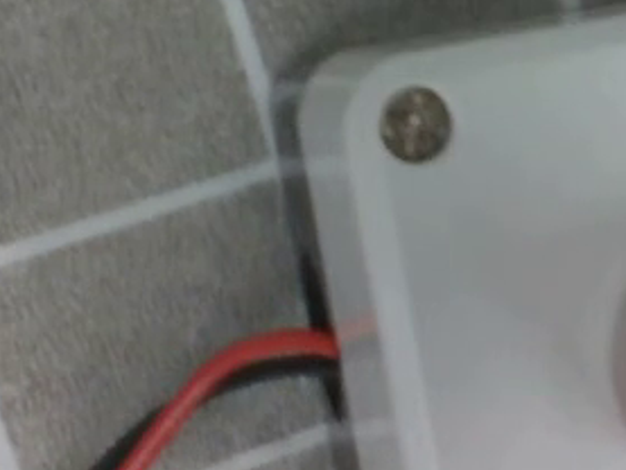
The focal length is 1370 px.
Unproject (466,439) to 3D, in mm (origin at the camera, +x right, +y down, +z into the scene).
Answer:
(14, 19, 128)

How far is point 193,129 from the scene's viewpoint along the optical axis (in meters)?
0.189

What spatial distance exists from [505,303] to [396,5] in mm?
76

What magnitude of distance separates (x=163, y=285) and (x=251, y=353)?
15 millimetres

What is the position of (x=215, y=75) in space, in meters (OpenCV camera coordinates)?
(-0.013, -0.022, 0.189)

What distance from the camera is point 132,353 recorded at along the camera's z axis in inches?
7.51

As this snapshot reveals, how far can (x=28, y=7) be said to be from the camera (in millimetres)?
185

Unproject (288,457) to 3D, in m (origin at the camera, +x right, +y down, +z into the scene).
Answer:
(-0.003, 0.031, 0.195)

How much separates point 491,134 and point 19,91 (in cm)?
8.2

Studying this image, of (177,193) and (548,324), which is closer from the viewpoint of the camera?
(548,324)

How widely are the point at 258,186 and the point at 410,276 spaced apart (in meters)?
0.067

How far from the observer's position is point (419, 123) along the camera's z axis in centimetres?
12.6

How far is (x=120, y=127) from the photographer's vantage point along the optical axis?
188 millimetres

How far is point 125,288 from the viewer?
0.190m

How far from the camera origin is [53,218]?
18.8 cm

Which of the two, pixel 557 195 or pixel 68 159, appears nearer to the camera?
pixel 557 195

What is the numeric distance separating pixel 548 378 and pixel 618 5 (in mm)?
87

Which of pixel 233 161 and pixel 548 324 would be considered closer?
pixel 548 324

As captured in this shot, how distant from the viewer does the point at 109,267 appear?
18.9cm

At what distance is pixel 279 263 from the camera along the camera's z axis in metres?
0.192

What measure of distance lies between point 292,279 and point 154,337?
0.020m
